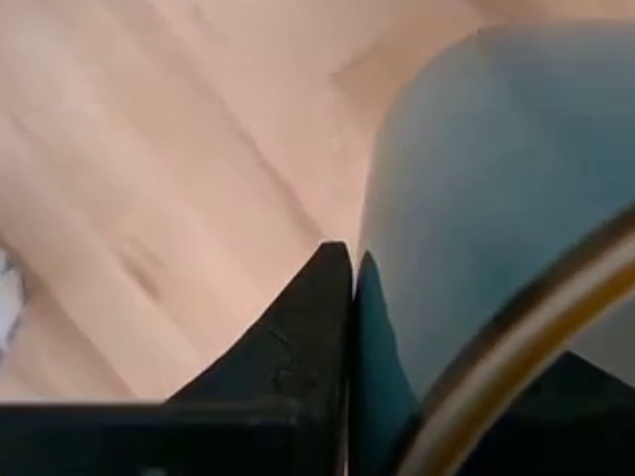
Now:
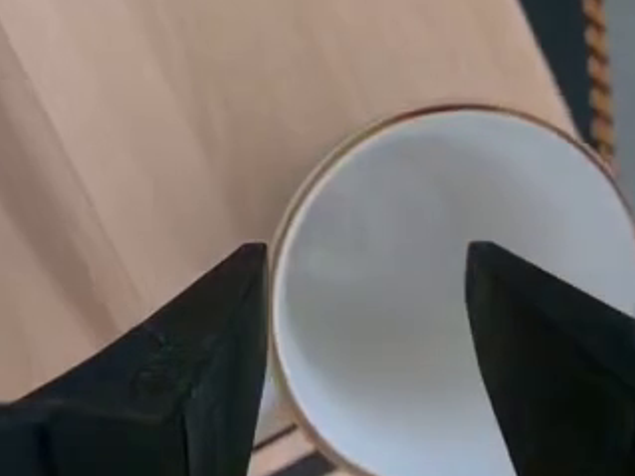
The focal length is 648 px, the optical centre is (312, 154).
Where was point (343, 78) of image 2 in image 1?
out of view
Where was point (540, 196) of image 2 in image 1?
out of view
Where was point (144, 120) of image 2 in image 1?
out of view
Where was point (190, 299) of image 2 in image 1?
on the gripper
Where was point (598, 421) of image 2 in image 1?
on the gripper
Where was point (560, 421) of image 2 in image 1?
on the gripper
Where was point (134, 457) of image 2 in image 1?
on the gripper
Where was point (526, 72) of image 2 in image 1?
out of view
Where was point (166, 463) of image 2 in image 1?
on the gripper
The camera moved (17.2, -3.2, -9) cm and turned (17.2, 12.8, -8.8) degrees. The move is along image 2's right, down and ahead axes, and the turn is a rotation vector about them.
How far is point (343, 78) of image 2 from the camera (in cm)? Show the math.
Match in image 1: out of view, so can't triangulate
Depth ≈ 26.8 cm
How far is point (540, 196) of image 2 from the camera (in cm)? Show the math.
Match in image 1: out of view, so can't triangulate
Depth ≈ 15.8 cm
